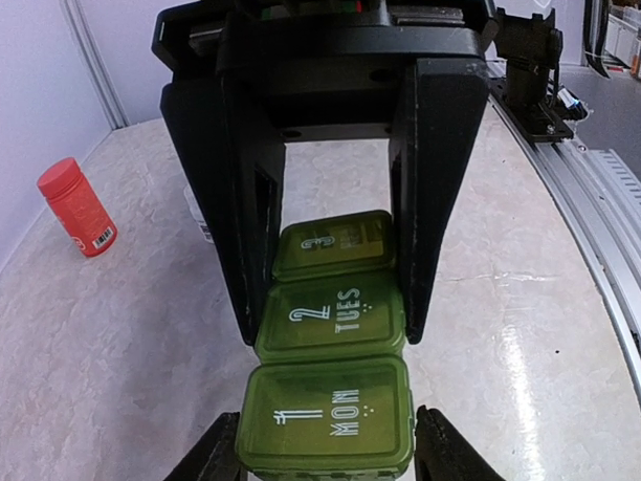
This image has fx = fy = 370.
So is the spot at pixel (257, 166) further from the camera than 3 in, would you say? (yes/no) Yes
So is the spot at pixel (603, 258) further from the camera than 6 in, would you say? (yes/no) Yes
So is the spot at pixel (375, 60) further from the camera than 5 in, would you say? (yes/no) No
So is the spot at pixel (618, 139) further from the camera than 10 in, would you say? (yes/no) Yes
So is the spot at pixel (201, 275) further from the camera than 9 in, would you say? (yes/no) Yes
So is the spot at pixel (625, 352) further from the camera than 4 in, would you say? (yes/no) Yes
